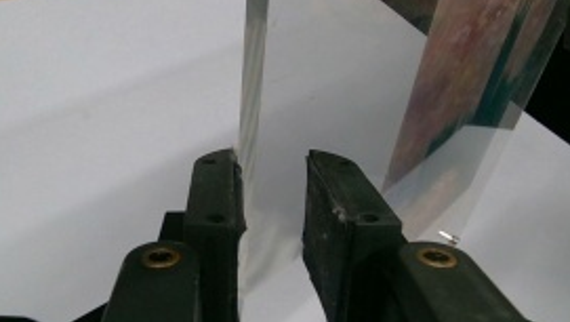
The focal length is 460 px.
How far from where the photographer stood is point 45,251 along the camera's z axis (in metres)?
0.25

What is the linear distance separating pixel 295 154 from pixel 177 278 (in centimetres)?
6.2

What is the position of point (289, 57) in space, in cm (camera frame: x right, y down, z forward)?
(0.1, -2.2, 9.9)

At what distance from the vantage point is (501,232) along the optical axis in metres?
0.41

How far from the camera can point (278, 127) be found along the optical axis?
10.8 centimetres

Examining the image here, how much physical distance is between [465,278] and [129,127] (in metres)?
0.30

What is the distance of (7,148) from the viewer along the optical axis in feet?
0.93

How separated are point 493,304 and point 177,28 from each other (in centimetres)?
40.9

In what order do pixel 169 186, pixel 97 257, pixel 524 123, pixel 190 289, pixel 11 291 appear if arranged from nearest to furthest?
pixel 190 289, pixel 11 291, pixel 97 257, pixel 169 186, pixel 524 123

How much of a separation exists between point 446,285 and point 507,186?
0.43 metres

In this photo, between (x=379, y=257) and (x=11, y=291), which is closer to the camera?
(x=379, y=257)

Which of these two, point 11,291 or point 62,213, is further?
point 62,213

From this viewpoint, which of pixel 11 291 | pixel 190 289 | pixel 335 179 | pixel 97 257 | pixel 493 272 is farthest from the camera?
pixel 493 272

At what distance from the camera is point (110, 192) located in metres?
0.29

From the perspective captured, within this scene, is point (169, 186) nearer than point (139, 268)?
No

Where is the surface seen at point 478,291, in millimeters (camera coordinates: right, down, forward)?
(28, 19, 69)

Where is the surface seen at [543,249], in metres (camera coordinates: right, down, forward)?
(0.223, 0.078, 0.413)

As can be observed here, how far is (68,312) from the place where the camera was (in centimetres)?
23.5

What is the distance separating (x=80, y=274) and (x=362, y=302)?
21.4 centimetres

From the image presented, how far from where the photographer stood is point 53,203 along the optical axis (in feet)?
0.89

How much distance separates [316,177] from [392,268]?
1.26 inches

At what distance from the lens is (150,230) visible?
0.28m

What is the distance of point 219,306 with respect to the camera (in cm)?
8.2
